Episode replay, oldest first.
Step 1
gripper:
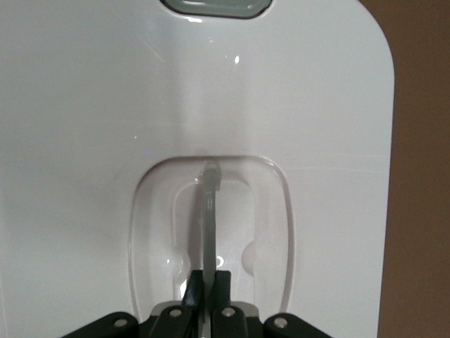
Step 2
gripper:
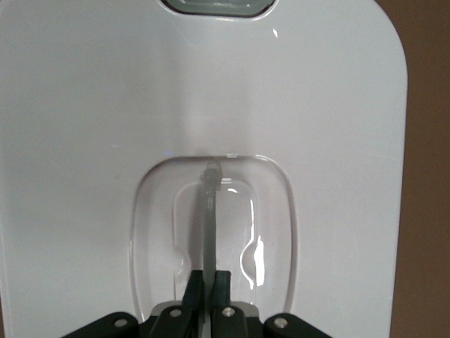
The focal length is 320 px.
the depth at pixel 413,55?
About 347 mm from the camera.
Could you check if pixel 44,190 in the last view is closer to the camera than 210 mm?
Yep.
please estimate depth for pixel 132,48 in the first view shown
The camera is 183 mm from pixel 132,48 in the first view shown.
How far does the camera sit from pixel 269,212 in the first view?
Approximately 212 mm.
